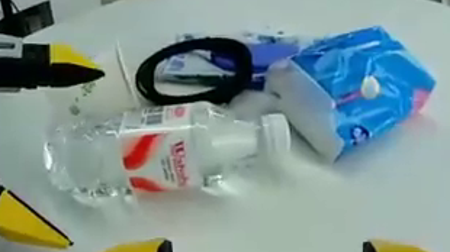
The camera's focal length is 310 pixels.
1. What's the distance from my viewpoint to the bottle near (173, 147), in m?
0.201
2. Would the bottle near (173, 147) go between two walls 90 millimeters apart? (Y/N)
Y.
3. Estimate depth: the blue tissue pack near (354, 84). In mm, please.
246
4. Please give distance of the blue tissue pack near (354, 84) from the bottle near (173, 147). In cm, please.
15.0
